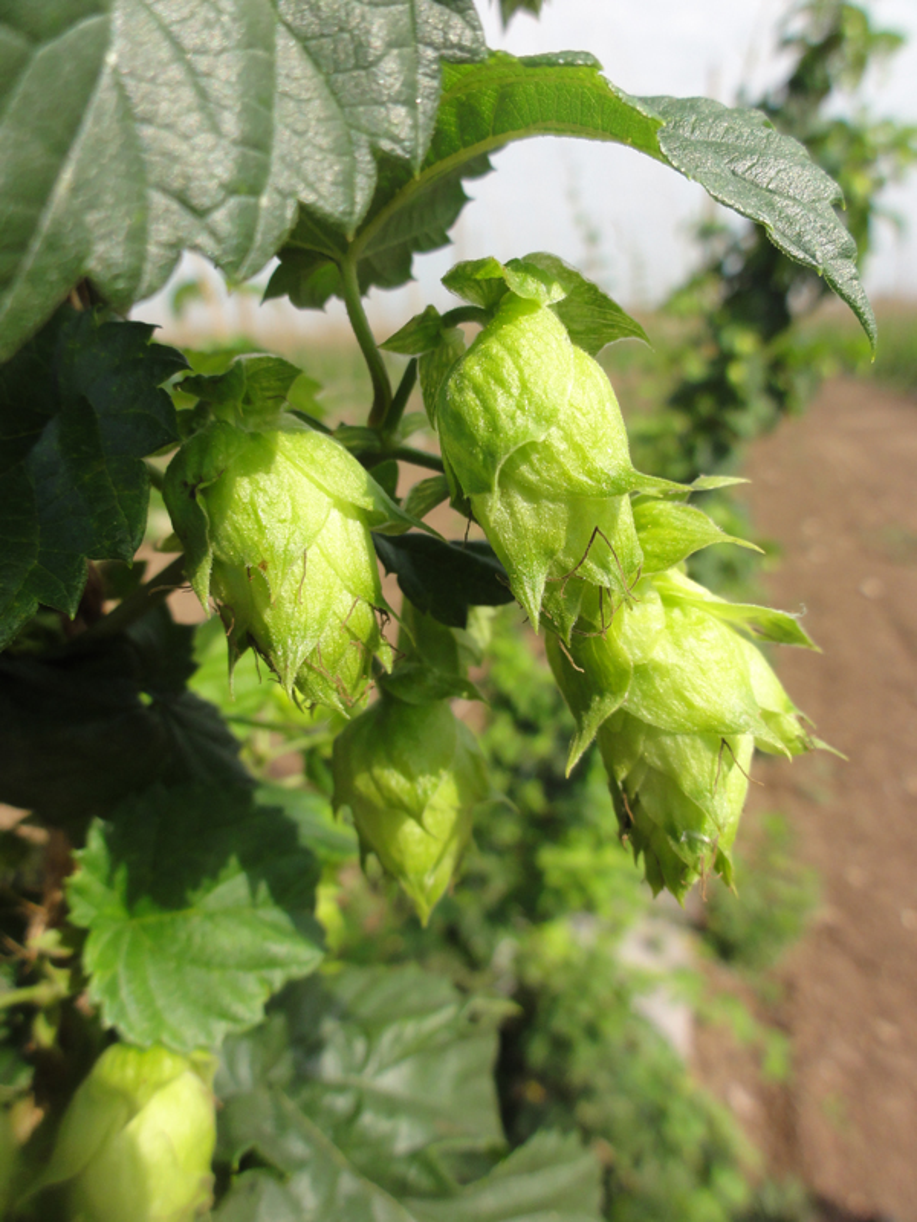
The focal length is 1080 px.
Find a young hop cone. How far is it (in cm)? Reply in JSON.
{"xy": [543, 460], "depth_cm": 11.3}
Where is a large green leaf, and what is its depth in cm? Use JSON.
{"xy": [595, 116], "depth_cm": 12.0}
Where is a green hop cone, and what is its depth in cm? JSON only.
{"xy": [676, 717], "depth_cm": 12.5}
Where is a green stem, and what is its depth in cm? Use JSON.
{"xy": [366, 342], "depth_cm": 13.9}
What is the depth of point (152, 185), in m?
0.098
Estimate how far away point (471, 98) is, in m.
0.128
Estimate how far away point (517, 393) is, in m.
0.112
